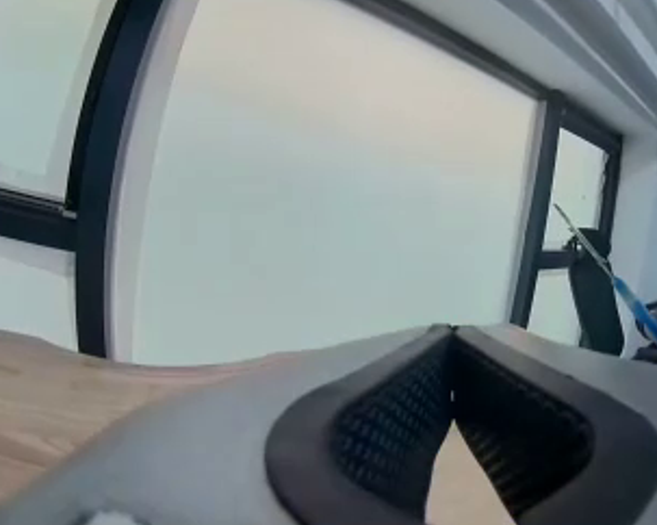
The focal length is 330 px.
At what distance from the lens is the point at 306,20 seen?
2.869 feet

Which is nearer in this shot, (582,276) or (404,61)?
(404,61)

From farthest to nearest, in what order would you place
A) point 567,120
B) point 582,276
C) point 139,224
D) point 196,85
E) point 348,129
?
point 567,120 → point 582,276 → point 348,129 → point 139,224 → point 196,85

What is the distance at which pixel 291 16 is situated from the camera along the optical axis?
2.814 ft

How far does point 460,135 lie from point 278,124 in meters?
0.723

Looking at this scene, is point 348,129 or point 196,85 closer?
point 196,85

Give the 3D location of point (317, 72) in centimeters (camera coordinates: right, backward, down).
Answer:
(-6.4, -94.1, -58.4)

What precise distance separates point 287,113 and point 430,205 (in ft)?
2.075

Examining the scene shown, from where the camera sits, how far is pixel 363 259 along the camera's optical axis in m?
1.191

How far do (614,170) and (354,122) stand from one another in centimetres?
188.2

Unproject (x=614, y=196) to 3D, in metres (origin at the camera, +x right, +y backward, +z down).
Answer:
(1.875, -1.601, -0.347)

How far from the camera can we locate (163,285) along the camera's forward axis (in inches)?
39.62

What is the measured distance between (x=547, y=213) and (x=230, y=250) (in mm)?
1409

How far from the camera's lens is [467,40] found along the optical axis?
38.68 inches

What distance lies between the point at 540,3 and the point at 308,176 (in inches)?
41.42

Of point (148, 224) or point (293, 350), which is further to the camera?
point (293, 350)

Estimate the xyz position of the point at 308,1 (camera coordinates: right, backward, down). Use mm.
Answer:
(-119, -852, -800)

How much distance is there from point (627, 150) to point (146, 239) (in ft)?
8.553

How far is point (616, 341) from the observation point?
118.8cm

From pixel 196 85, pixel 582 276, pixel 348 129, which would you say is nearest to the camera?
pixel 196 85

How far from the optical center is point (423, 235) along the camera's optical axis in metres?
1.247

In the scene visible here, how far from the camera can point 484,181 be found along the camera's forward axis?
4.189 feet

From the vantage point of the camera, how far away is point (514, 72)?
1.101m
